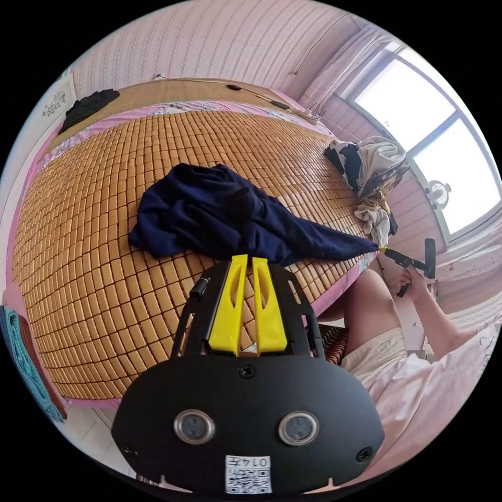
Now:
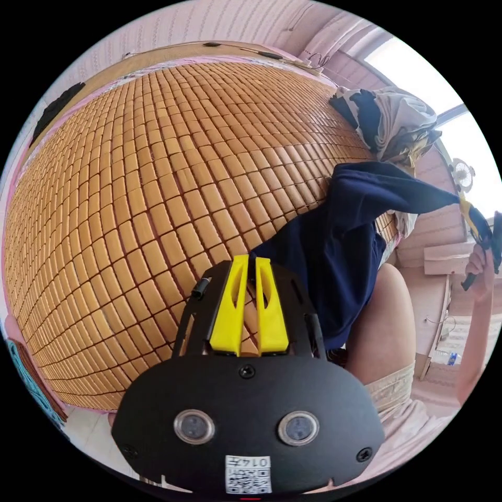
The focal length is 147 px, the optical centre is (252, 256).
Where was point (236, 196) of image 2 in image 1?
hidden
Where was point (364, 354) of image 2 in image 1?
[360, 323]
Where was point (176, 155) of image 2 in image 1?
hidden
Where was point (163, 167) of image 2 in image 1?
hidden
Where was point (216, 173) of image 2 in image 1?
hidden
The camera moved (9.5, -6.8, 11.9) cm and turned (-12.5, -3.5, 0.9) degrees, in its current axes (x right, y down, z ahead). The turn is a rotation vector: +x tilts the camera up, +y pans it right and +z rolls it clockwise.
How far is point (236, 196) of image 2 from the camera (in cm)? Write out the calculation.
In image 1: hidden, so can't triangulate
Estimated depth ≈ 15.8 cm
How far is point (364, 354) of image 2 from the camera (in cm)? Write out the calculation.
In image 1: (360, 323)
Lens distortion: too large to triangulate
Estimated depth ≈ 16.8 cm
